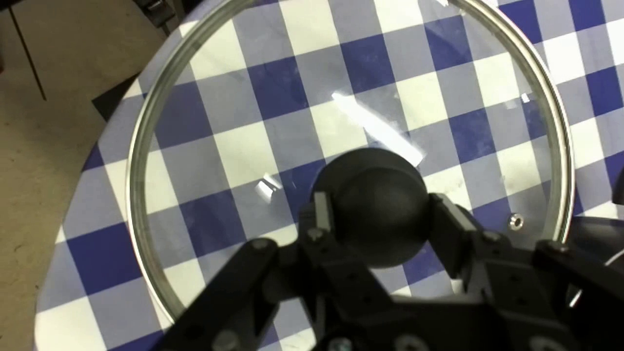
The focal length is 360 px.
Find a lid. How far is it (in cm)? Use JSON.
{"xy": [300, 81], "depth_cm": 29.3}
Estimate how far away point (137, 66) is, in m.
1.00
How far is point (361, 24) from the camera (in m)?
0.30
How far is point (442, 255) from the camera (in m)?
0.15
